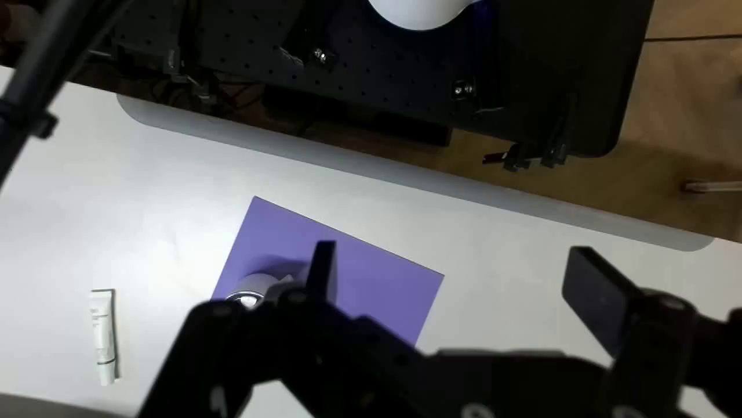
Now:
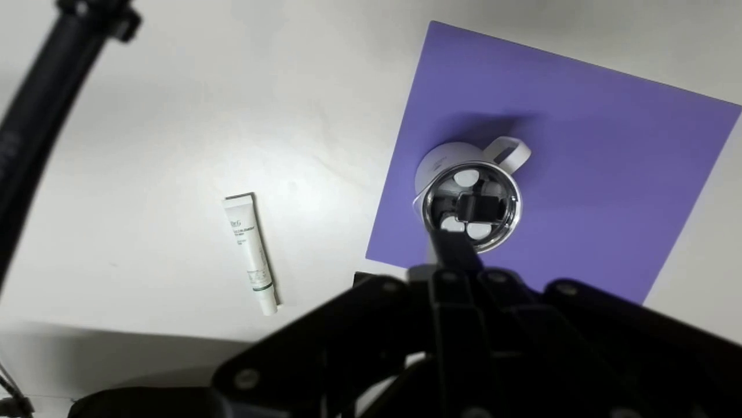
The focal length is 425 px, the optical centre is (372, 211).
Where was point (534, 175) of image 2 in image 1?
hidden
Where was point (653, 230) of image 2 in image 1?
hidden
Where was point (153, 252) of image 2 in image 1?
[22, 325]
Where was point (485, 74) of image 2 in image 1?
[286, 232]
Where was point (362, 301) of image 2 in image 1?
on the gripper
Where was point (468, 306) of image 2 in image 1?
on the gripper
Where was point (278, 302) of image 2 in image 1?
[116, 375]
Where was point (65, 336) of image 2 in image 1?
out of view
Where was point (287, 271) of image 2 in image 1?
[128, 351]
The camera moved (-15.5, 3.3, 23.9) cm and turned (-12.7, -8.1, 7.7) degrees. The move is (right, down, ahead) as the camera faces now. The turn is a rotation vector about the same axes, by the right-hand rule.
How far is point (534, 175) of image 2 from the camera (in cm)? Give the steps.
In image 1: hidden, so can't triangulate
Estimated depth: about 45.3 cm
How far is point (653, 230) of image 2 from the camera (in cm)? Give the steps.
In image 1: hidden, so can't triangulate
Estimated depth: about 46.9 cm
